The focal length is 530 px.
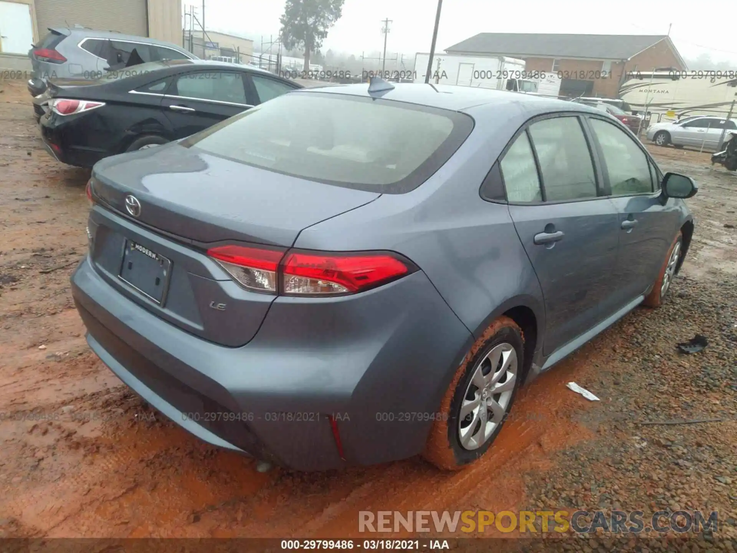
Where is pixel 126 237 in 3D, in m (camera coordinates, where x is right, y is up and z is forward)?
(-0.97, 0.16, 2.14)

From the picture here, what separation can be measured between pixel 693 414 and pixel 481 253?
6.50ft

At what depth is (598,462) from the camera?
264 centimetres

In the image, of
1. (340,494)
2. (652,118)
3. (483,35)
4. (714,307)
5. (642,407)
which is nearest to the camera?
(340,494)

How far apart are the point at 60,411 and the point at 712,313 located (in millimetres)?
4905

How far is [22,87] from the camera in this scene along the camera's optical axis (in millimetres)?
18062

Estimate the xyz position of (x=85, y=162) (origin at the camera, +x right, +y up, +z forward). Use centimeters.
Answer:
(-306, 123, 575)

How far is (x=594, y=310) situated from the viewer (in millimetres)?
3174

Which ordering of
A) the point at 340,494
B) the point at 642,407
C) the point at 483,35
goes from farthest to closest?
the point at 483,35
the point at 642,407
the point at 340,494

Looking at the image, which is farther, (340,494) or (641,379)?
(641,379)

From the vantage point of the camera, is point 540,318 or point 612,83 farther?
point 612,83

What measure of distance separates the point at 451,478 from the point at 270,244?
1.44 m

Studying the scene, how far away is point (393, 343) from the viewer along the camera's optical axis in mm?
1830

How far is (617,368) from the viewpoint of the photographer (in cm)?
359

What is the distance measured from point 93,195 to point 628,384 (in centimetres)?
323

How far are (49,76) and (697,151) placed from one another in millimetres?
21652

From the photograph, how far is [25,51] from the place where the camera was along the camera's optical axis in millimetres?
21391

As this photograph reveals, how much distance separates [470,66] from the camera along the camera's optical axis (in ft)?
111

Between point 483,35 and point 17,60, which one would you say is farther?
point 483,35

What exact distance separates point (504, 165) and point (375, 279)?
0.98m

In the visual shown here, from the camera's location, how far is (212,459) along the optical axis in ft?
7.97

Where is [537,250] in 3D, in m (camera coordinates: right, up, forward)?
(0.77, 0.12, 2.42)

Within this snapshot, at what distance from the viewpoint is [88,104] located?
5.64 m
